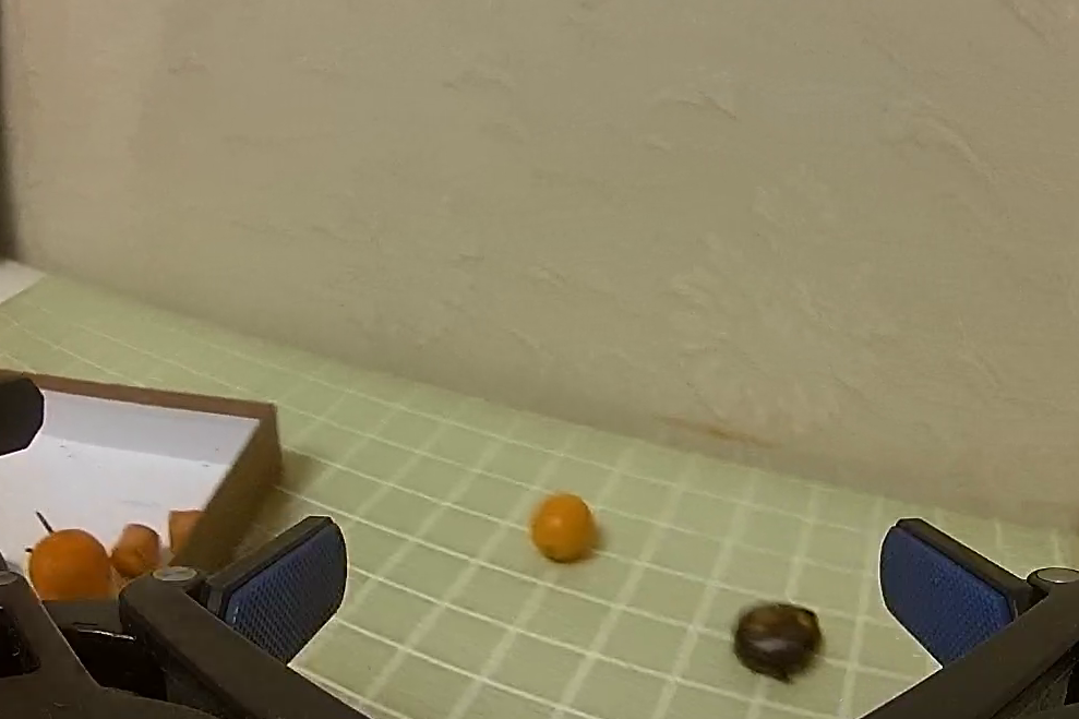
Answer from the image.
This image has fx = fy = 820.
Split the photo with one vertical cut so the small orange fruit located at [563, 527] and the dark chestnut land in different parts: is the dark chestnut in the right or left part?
right
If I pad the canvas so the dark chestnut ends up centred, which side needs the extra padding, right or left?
right
